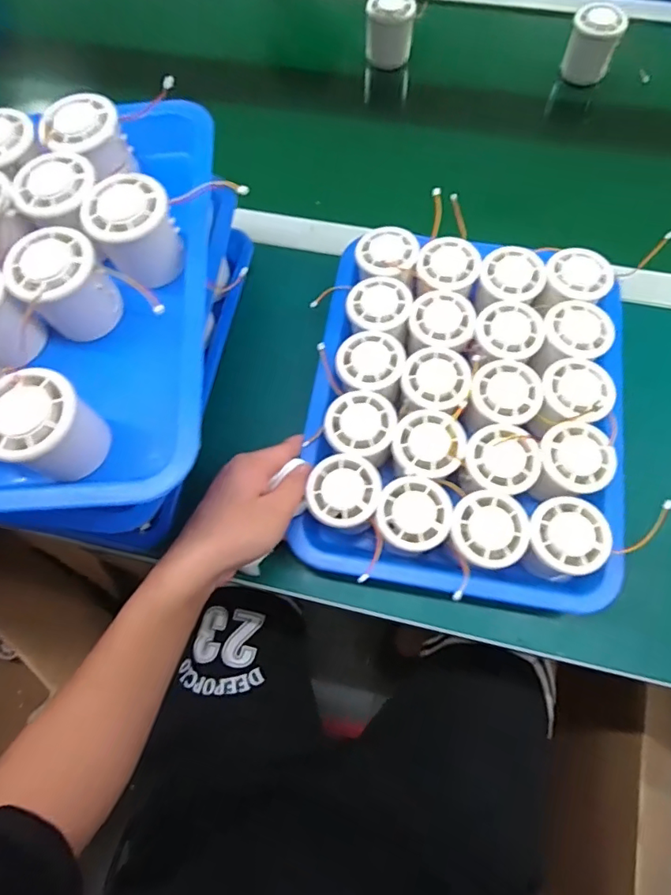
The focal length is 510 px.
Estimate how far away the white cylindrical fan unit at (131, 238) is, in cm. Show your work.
Edge pixels: (140, 173), (141, 286)
Actual span ≈ 8.1 cm
Span in pixels = √((141 − 140)² + (286 − 173)²) = 113 px
Depth = focal length × actual span / span in pixels = 510 × 8.1 / 113 = 36.6 cm
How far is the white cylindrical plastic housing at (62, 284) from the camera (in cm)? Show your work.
Edge pixels: (30, 233), (95, 340)
Actual span ≈ 8.8 cm
Span in pixels = √((95 − 30)² + (340 − 233)²) = 125 px
Depth = focal length × actual span / span in pixels = 510 × 8.8 / 125 = 35.9 cm
